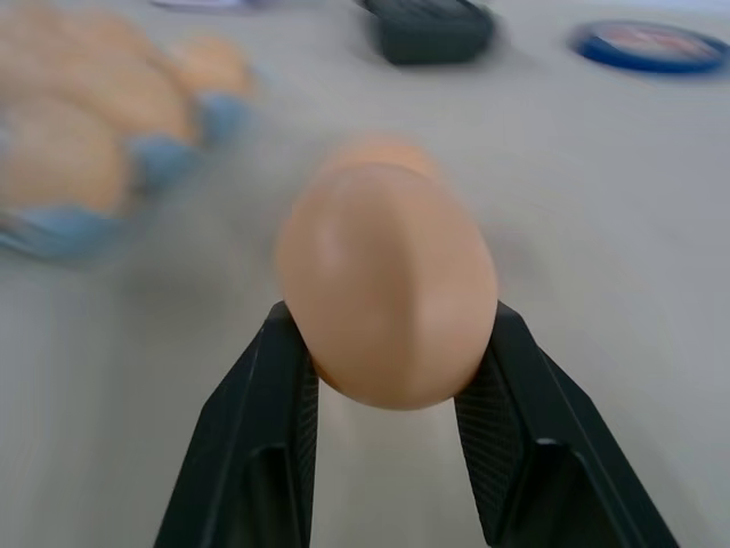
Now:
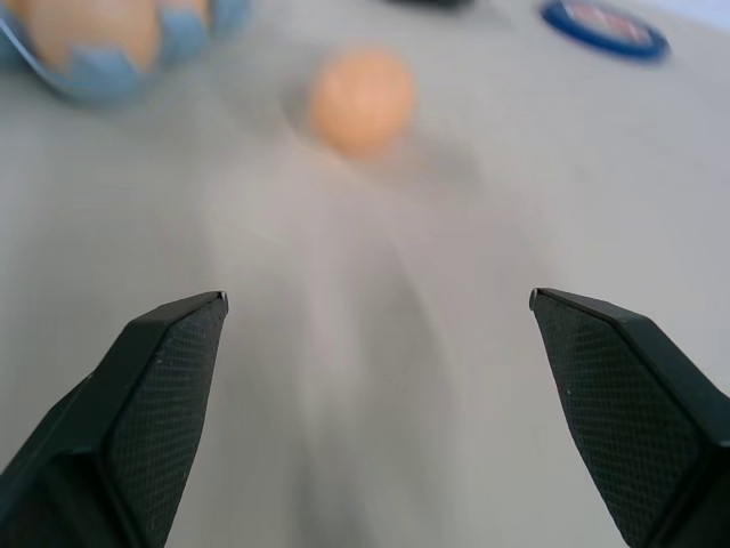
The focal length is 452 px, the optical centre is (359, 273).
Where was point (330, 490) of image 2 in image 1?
out of view
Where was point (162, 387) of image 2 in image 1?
on the gripper
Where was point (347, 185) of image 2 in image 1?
hidden
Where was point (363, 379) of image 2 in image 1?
out of view
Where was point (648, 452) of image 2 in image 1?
on the gripper
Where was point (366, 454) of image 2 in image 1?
out of view
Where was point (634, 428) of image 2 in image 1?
on the gripper
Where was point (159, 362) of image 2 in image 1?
on the gripper
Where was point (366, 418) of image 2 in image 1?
out of view
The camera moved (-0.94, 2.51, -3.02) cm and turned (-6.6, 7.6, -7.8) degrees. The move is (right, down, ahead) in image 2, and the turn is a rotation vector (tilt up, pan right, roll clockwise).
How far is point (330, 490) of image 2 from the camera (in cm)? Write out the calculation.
In image 1: out of view, so can't triangulate
Depth ≈ 11.8 cm
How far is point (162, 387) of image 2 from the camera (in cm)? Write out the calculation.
In image 1: it moves with the camera, so can't triangulate
Depth ≈ 6.9 cm
